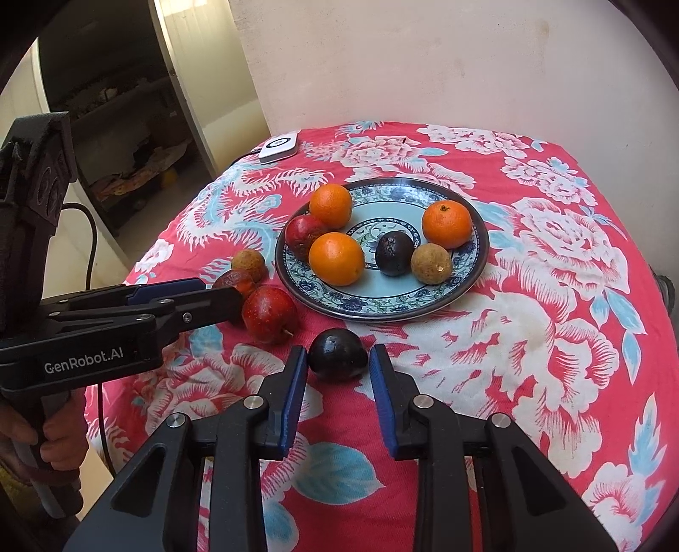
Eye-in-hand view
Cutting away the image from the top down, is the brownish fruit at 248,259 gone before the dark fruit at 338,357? Yes
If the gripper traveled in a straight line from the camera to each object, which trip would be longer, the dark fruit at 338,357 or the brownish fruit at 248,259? The brownish fruit
